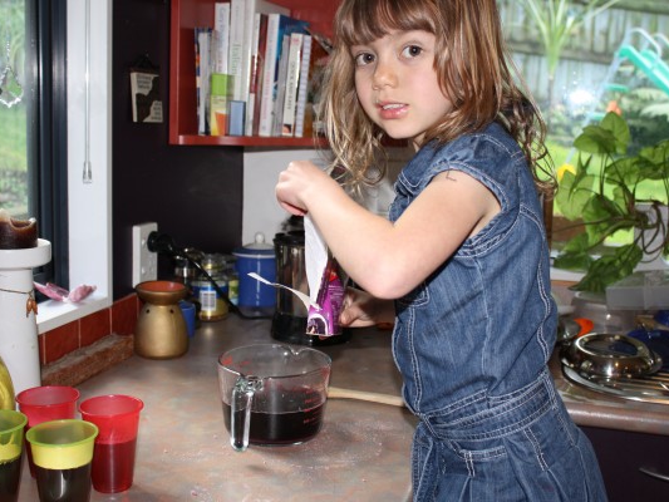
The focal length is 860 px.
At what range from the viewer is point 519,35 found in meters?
2.50

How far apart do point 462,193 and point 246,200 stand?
1.61 metres

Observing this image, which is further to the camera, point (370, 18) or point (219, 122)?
point (219, 122)

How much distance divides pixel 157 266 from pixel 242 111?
42 centimetres

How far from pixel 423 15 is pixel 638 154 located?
5.04 ft

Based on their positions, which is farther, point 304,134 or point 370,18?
point 304,134

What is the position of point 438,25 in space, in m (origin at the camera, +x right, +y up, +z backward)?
(0.13, 0.28, -1.07)

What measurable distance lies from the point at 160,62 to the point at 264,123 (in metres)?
0.28

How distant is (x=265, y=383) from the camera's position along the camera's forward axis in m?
1.37

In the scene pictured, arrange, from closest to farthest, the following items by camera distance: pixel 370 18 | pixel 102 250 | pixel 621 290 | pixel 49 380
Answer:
pixel 370 18, pixel 49 380, pixel 102 250, pixel 621 290

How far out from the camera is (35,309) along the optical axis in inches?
54.3

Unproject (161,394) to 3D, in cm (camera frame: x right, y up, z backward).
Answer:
(-32, -26, -156)

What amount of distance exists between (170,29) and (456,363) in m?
1.20

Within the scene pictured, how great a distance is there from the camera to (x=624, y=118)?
97.8 inches

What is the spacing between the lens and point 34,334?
4.49 feet

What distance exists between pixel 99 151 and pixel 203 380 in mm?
517

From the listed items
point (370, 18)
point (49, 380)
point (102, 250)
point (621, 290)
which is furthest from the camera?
point (621, 290)

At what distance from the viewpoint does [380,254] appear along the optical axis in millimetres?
940

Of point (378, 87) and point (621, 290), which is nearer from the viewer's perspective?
point (378, 87)

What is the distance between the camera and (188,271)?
2.11 meters

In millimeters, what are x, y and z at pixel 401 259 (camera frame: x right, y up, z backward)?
(73, -9, -938)

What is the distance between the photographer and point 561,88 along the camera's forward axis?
8.21ft

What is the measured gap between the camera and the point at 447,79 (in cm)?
108
